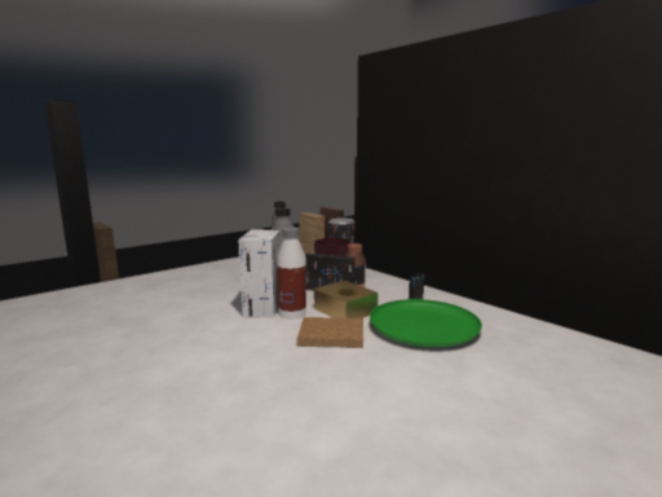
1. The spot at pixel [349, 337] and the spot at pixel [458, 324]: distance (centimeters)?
~20.9 cm
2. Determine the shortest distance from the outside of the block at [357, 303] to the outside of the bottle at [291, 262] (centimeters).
~2.1 cm
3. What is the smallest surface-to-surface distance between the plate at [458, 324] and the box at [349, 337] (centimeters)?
~1.1 cm
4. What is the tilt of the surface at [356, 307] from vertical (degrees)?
~1°
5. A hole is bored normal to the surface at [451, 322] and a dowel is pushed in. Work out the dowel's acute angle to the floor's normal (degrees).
~1°
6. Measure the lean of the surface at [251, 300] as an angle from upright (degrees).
~0°
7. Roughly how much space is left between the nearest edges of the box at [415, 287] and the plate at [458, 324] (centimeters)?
~1.0 cm
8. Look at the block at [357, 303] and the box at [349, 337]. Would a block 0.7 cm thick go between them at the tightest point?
yes
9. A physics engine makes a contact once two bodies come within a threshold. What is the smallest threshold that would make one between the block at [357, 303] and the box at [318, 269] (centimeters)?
~2.8 cm
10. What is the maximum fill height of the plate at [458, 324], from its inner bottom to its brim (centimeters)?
~1.5 cm
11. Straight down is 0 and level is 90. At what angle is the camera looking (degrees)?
~76°
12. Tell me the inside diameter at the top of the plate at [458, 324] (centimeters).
~18.3 cm
